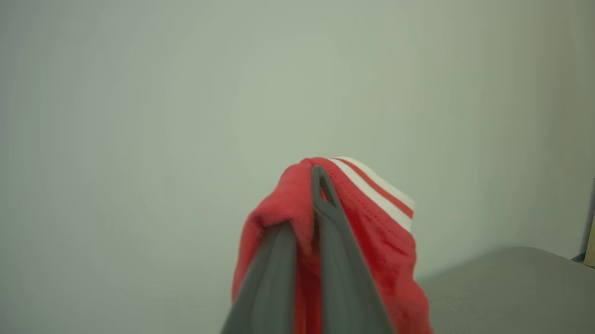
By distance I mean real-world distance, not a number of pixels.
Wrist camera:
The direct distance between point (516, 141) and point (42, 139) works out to 114.2 cm.
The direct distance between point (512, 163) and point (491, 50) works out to 35.0 cm.
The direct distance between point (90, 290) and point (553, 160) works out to 135.2 cm.
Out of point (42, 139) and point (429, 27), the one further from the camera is point (429, 27).
